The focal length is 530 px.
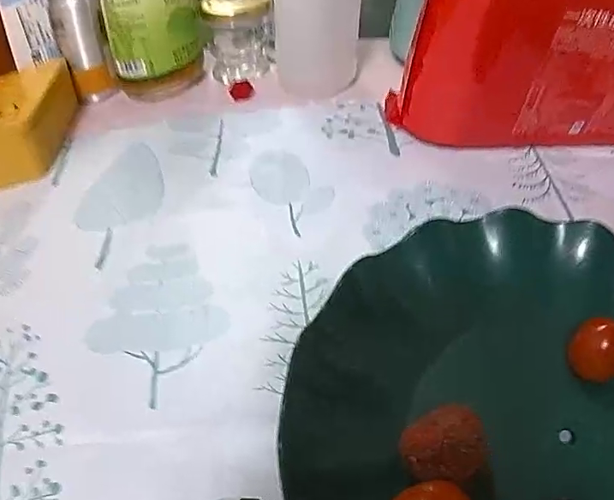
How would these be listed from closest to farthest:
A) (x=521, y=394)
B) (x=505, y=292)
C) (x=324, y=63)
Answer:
1. (x=521, y=394)
2. (x=505, y=292)
3. (x=324, y=63)

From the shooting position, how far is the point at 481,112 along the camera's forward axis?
1.030 ft

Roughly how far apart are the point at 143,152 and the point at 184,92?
81mm

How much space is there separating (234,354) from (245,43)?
25.9cm

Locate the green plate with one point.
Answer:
(582, 261)

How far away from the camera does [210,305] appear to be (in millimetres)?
260

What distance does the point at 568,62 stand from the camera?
0.280 m

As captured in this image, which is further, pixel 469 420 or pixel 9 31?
pixel 9 31

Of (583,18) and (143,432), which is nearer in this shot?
(143,432)

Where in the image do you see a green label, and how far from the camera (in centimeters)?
[145,11], 34.6 centimeters

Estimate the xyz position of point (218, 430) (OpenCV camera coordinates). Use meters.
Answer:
(-0.039, 0.075, 0.214)

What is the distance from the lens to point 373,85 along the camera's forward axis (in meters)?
0.403

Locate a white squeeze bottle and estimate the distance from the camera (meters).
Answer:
[315, 15], 0.349 meters

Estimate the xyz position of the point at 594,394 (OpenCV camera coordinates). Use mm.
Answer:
(130, 62, 207)

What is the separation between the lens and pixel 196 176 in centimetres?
33.2

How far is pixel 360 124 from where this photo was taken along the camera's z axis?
0.364 meters

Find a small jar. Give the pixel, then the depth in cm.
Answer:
(237, 33), 38.4 cm

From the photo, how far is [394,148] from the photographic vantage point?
0.343 m

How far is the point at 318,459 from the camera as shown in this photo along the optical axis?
0.602 feet

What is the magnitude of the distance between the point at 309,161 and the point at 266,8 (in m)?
0.140

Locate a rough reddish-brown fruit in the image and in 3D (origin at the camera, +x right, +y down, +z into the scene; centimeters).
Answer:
[444,442], at (4.8, 6.7, 17.2)

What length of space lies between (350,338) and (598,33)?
9.02 inches

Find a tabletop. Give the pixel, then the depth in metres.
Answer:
[59,328], 0.258 metres
